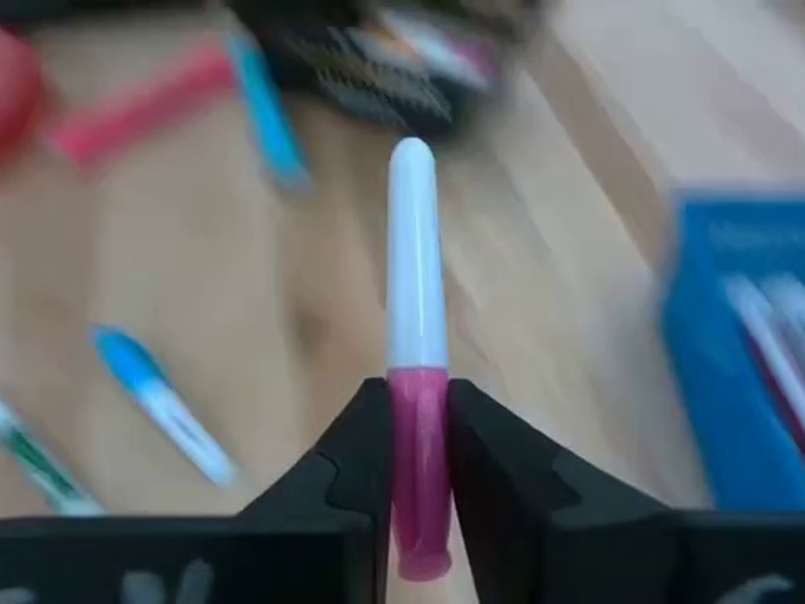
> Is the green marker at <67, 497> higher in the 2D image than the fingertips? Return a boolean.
False.
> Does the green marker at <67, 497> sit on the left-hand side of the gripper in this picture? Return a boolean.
true
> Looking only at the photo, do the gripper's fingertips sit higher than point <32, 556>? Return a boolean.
True.
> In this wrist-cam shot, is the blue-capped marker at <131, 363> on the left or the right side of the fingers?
I'm going with left.
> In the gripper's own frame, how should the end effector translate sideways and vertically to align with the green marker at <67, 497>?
Shift 4.7 in left and 3.1 in down.
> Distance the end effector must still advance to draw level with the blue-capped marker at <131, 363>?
4.2 in ahead.
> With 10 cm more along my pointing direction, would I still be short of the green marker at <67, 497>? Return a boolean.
false
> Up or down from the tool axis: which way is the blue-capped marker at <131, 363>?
Move down.
